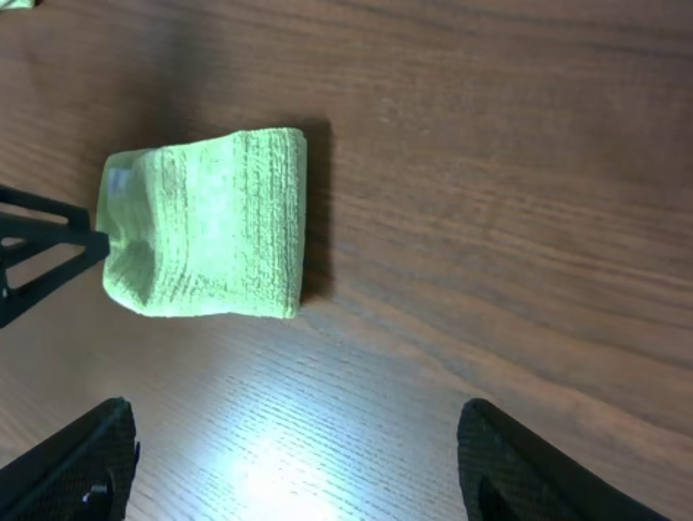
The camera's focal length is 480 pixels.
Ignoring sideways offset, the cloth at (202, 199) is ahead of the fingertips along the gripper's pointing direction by 21.8 cm.
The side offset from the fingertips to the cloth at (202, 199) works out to 5.7 cm left.
